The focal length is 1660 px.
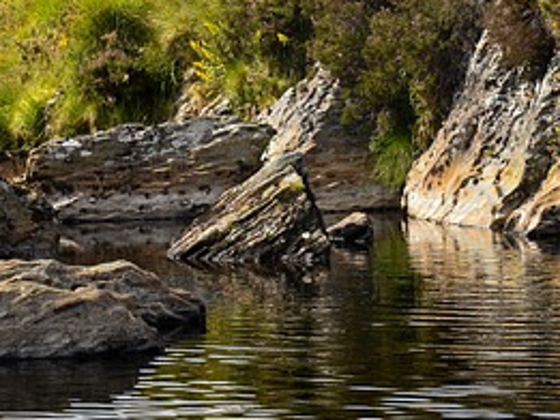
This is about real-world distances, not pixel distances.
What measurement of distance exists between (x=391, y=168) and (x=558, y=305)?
17787 millimetres

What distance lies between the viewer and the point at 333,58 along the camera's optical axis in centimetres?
3578

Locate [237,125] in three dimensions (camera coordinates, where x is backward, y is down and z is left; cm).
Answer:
(-3215, -164, 83)

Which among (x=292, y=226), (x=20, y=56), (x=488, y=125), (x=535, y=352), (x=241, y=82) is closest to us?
(x=535, y=352)

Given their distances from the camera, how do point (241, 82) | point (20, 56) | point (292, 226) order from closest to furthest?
1. point (292, 226)
2. point (241, 82)
3. point (20, 56)

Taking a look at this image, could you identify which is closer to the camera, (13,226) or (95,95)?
(13,226)

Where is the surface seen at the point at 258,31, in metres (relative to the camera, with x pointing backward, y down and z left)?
(-39.28, -4.25, 0.51)

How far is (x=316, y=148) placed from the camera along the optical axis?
35.2m

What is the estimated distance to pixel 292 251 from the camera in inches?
931

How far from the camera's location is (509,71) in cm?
3099

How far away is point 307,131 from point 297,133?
0.44 m

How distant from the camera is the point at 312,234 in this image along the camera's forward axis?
23811 mm

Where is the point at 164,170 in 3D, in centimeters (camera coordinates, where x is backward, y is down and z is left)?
(-3195, -76, 223)

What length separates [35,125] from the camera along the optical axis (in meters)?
43.8

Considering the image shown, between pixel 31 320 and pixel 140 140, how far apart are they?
18197 millimetres

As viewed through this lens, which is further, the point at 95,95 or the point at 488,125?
the point at 95,95

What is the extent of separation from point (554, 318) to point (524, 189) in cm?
1276

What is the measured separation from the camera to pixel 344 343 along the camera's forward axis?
14747mm

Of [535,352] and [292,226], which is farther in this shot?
[292,226]

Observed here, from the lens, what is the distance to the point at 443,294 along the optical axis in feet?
59.9

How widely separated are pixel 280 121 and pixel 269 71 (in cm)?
226

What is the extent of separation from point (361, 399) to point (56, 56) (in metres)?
34.9

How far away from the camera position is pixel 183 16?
42.5 metres
